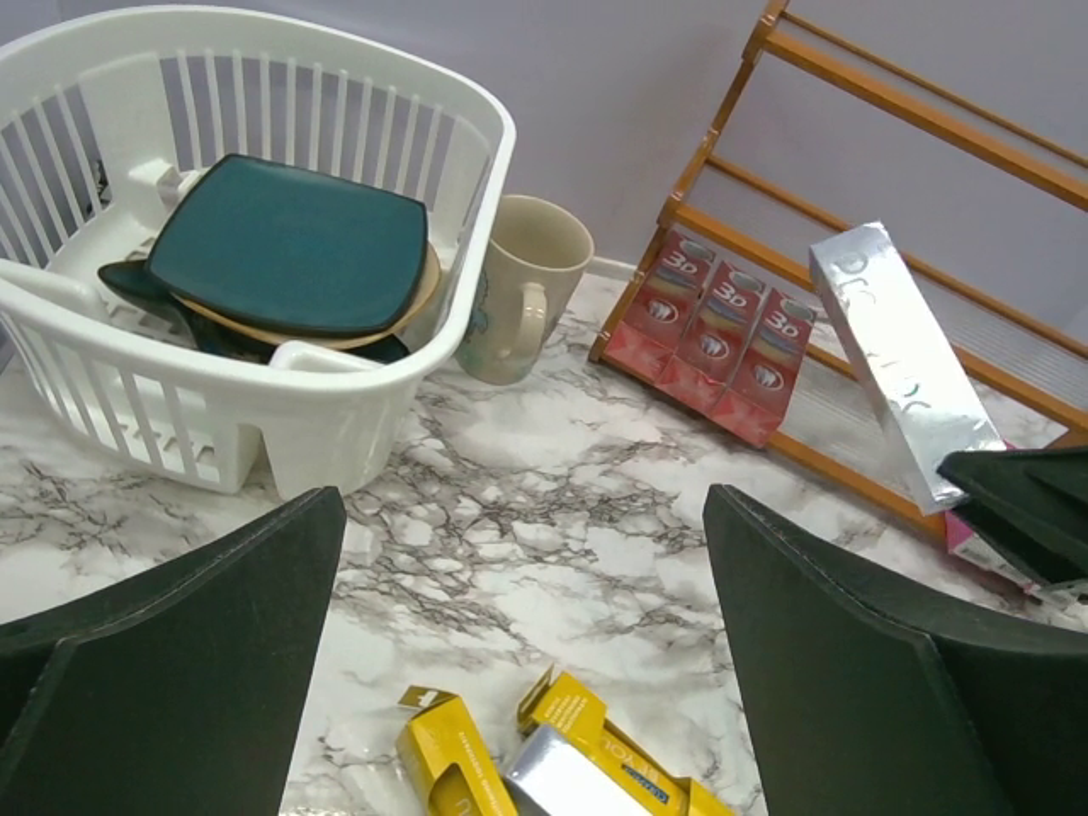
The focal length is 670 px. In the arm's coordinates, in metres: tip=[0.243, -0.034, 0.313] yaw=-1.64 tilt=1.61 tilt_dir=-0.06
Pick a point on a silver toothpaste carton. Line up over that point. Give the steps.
Silver toothpaste carton: pixel (923, 398)
Going straight down, the gripper lands at: (378, 804)
Offset right in the image ≈ 0.240 m
Offset up in the image ≈ 0.161 m
Image right, in the arm's axes = (cos(yaw), sin(yaw)) = (cos(-1.64), sin(-1.64)) = (-0.069, -0.998)
Image up, in the arm's axes = (-sin(yaw), cos(yaw)) = (0.998, -0.069)
Move = offset right · image right + offset up · image up = 0.240 · (-0.069, -0.998) + 0.161 · (0.998, -0.069) = (0.144, -0.251) m
Goal = tip + move = (0.243, -0.034) + (0.144, -0.251) = (0.387, -0.285) m
Distance to move = √(0.144² + (-0.251)²) = 0.289 m
Lined up before moving (within 0.02 m)? 0.289 ≥ 0.02, so no
